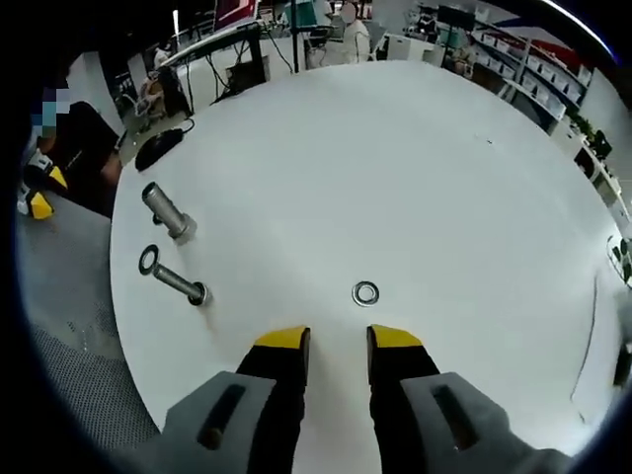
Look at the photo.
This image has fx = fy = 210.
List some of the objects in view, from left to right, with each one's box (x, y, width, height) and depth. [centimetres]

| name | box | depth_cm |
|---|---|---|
| silver metal bolt | [138, 244, 72, 62] | 13.0 |
| silver metal bolt | [142, 182, 53, 58] | 15.8 |

